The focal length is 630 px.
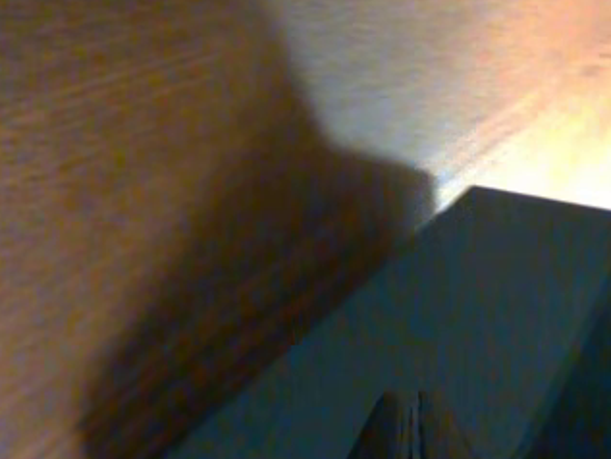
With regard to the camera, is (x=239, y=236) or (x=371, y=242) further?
(x=371, y=242)

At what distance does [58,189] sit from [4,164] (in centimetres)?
1.3

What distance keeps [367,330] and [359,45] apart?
9.9 centimetres

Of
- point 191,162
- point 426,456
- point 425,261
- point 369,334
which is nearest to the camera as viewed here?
point 426,456

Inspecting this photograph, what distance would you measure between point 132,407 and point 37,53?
9.2cm

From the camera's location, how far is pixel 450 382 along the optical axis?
0.565 feet

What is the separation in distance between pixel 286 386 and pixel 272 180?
0.064 metres

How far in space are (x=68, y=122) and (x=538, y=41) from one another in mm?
271

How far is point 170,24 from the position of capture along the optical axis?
0.538 ft

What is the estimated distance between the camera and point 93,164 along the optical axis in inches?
6.18

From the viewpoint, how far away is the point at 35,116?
0.475ft

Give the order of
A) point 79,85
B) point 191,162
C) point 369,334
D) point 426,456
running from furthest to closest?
1. point 369,334
2. point 191,162
3. point 79,85
4. point 426,456

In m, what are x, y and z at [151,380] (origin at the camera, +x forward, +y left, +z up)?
(0.181, 0.040, -0.041)

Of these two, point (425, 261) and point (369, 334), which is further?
point (425, 261)

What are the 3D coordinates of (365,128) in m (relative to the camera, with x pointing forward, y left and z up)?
(0.230, -0.023, 0.037)

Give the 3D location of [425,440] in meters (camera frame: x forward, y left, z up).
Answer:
(0.075, -0.015, -0.025)

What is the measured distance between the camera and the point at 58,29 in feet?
0.475

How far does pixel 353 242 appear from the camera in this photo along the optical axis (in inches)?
9.35

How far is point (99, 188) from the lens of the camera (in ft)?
0.521

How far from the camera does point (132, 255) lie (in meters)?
0.169

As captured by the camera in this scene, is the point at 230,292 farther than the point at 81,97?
Yes

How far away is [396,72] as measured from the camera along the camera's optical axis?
23.7cm

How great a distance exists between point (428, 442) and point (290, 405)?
0.120 meters
